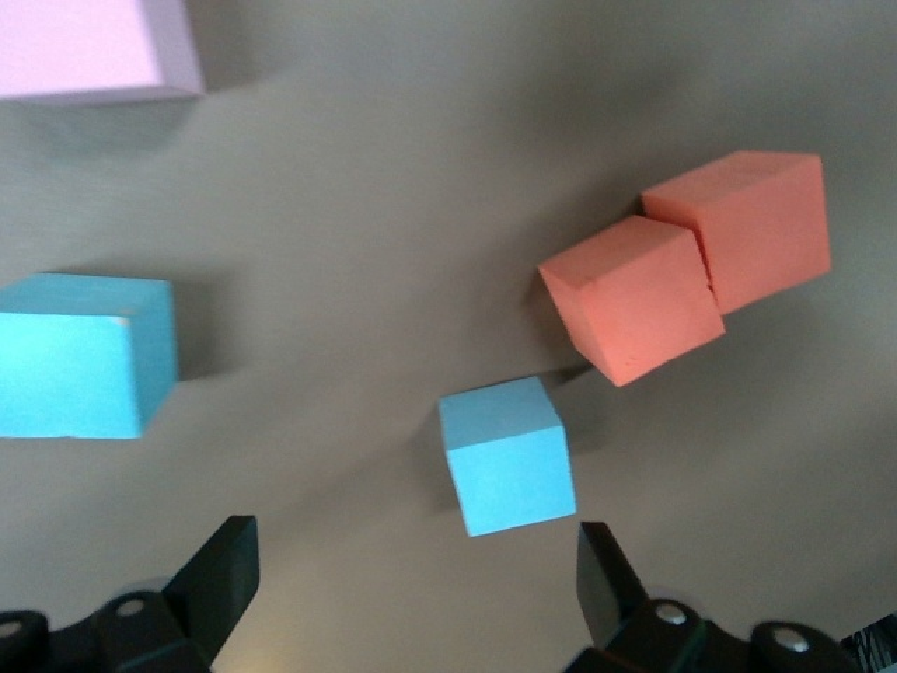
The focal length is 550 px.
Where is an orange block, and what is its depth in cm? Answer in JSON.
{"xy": [751, 206], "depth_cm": 25.3}
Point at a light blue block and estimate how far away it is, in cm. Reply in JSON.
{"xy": [88, 349], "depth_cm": 22.6}
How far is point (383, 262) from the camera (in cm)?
29.3
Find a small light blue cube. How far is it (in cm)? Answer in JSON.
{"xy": [502, 431], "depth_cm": 28.2}
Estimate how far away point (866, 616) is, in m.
0.475
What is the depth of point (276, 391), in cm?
31.0
